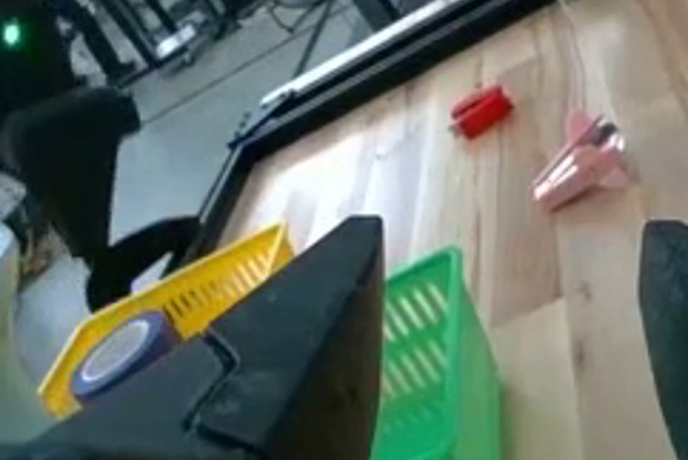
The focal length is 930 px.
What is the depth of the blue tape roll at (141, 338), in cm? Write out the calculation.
Actual span ~ 6.2 cm
Edge pixels: (71, 387), (169, 322)
Apparent span = sqrt((169 - 71)**2 + (387 - 322)**2) = 118 px
Depth = focal length * actual span / apparent span = 930 * 6.2 / 118 = 48.9 cm
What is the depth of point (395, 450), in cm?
39.5
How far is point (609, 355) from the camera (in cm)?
37.6
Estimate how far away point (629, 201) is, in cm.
46.2
